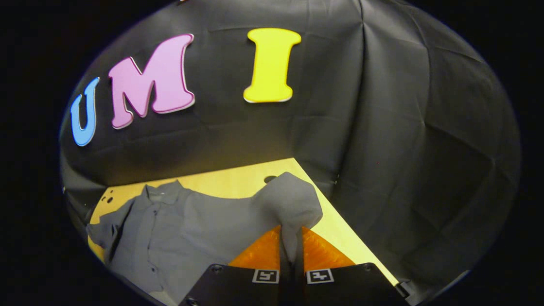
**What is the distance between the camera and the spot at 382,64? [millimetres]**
396

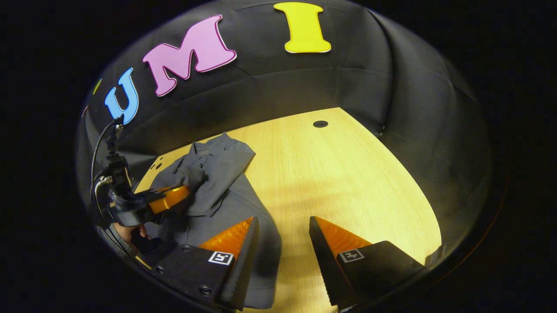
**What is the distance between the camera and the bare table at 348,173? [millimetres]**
265

